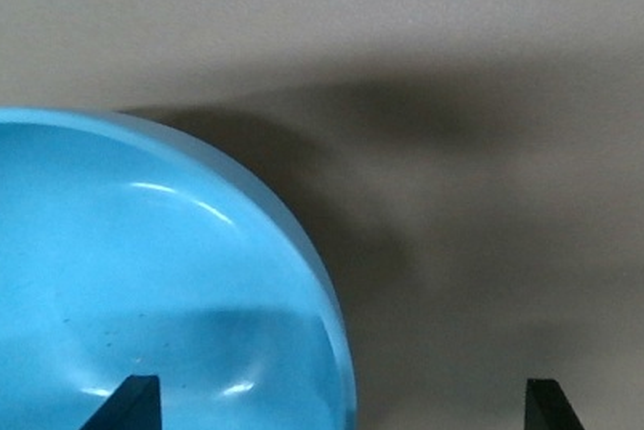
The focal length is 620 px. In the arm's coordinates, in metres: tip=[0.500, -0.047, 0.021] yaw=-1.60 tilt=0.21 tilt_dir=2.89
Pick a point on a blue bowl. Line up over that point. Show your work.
Blue bowl: at (56, 254)
Spot straight below the gripper: (345, 392)
Offset right in the image ≈ -0.084 m
Offset up in the image ≈ 0.032 m
Image right, in the arm's axes = (cos(yaw), sin(yaw)) = (cos(-1.60), sin(-1.60)) = (-0.029, -1.000)
Image up, in the arm's axes = (-sin(yaw), cos(yaw)) = (1.000, -0.029)
Move = offset right × image right + offset up × image up = -0.084 × (-0.029, -1.000) + 0.032 × (1.000, -0.029) = (0.034, 0.083) m
Goal = tip + move = (0.500, -0.047) + (0.034, 0.083) = (0.534, 0.036) m
Distance to move = √(0.034² + 0.083²) = 0.090 m
Lined up before moving (within 0.02 m)? 0.090 ≥ 0.02, so no
